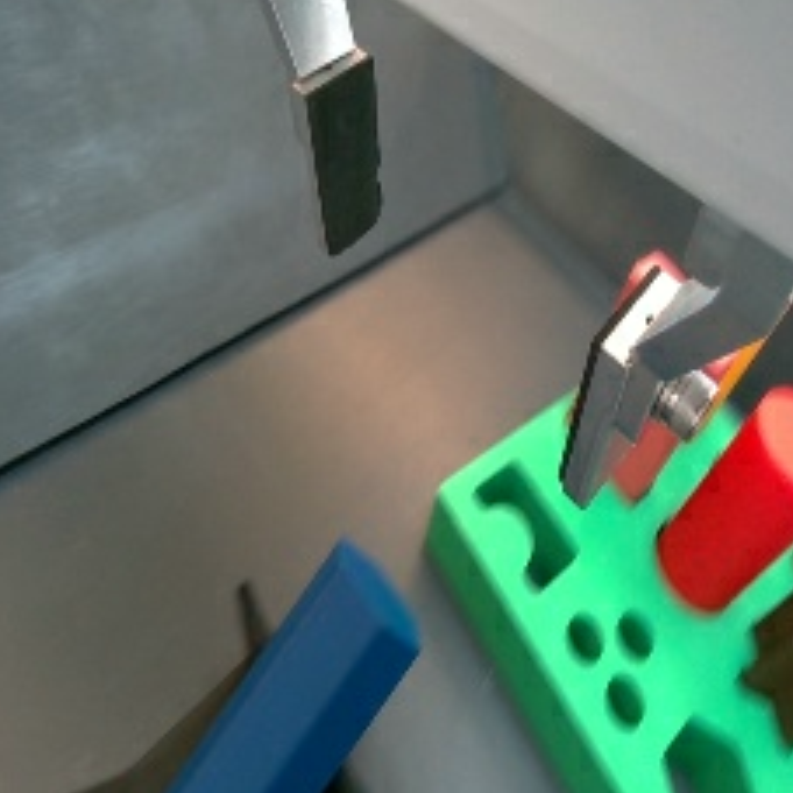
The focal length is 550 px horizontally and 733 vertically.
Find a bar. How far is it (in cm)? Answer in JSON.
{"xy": [295, 707], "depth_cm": 20.9}
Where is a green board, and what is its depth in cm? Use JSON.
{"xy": [738, 703], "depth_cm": 30.7}
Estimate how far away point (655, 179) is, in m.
0.49
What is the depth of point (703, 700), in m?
0.30
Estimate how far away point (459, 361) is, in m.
0.46
